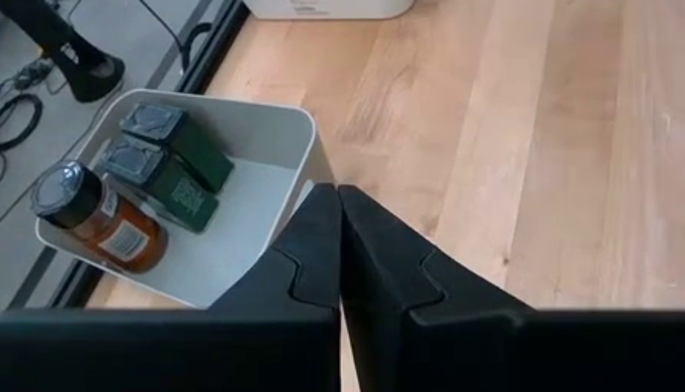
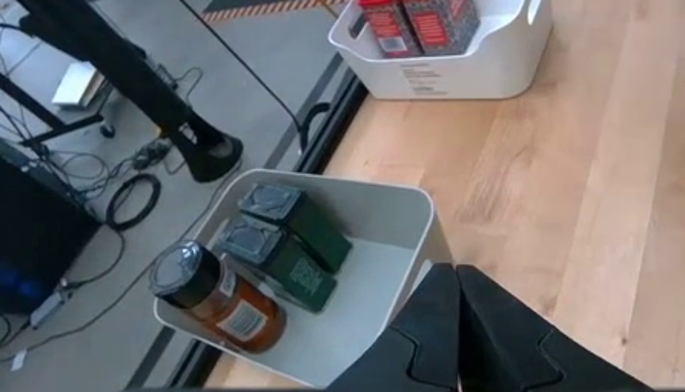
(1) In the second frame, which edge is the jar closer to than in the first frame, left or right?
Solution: right
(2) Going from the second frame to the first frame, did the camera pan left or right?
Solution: right
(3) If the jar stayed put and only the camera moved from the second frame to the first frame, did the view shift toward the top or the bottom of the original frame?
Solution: the bottom
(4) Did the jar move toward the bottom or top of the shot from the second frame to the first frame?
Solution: top
